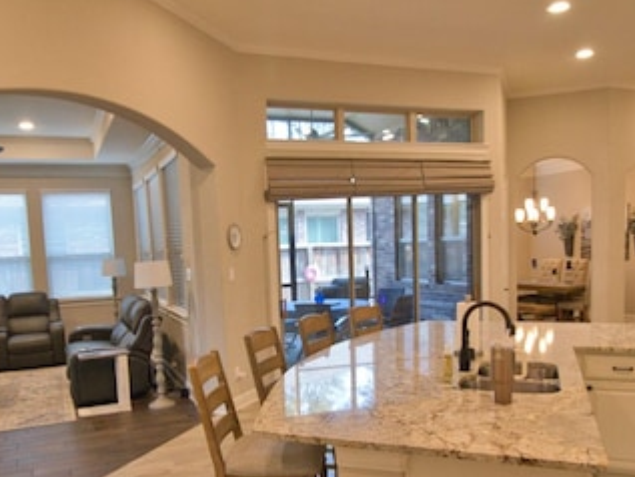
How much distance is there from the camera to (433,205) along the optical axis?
23.5ft

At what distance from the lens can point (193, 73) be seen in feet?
16.6

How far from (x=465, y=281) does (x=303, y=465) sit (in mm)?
5021

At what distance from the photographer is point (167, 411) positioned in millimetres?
5688

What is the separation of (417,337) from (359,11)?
2783 mm

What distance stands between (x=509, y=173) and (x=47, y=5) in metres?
6.25

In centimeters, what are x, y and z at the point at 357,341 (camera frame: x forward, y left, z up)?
(388, -25, -66)

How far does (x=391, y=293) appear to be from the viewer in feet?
23.1

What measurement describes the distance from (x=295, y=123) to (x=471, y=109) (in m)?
2.08

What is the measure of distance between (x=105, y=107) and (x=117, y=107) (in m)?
0.07

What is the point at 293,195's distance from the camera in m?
5.89

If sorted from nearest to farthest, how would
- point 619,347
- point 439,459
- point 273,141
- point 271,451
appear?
1. point 439,459
2. point 271,451
3. point 619,347
4. point 273,141

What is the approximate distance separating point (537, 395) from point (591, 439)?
0.56 meters

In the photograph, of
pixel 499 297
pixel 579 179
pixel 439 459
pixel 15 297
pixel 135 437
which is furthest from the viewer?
pixel 579 179

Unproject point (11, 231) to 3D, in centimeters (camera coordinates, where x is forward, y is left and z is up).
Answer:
(952, 474, 9)

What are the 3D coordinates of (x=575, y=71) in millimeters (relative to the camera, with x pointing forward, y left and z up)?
(7328, -2908, 1847)

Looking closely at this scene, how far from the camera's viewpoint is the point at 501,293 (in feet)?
23.6

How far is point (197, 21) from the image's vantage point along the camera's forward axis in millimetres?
5138

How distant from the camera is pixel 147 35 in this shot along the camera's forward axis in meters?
4.48

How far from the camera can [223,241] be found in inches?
211

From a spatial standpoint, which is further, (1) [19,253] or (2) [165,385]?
(1) [19,253]

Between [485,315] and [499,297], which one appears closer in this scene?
[485,315]

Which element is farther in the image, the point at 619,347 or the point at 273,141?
the point at 273,141
